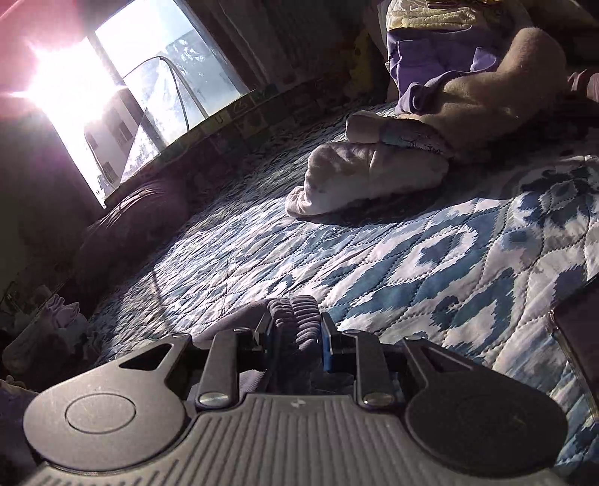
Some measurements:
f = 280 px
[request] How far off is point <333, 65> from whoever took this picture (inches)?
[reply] 56.6 inches or so.
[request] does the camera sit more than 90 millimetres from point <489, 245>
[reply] Yep.
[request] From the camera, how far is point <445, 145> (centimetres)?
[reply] Depth: 29.6 centimetres.
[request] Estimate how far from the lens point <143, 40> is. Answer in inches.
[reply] 49.7 inches, roughly.
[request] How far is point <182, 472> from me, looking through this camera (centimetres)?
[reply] I'd say 3.3 centimetres.
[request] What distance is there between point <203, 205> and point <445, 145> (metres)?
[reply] Looks like 1.253 metres.
